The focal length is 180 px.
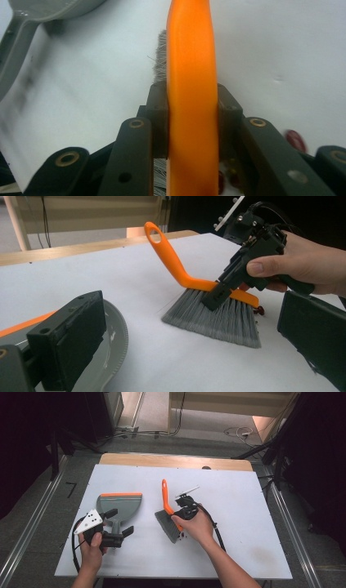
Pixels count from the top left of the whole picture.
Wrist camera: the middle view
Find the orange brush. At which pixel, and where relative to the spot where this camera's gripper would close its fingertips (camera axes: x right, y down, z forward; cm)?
(191, 283), offset (1.8, -1.8, 14.8)

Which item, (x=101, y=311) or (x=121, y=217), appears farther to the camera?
(x=121, y=217)

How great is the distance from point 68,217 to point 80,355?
156.9cm

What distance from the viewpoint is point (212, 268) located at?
44.0cm

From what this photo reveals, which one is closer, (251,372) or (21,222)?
(251,372)

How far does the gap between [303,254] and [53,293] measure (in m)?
0.35

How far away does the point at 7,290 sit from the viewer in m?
0.26

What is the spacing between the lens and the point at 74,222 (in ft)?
4.46

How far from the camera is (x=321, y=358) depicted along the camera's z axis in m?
0.07

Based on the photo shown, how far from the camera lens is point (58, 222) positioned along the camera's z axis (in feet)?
4.25

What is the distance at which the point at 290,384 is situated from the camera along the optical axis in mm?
210

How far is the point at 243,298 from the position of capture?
0.860 ft

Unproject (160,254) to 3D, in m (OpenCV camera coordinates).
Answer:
(-0.019, -0.057, 0.262)

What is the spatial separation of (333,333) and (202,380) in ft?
0.51

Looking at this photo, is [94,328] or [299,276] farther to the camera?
[299,276]

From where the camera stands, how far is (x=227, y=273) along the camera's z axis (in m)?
0.27

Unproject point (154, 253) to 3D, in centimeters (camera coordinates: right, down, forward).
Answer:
(-5.0, -10.5, 46.0)

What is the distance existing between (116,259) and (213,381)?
12.37 inches
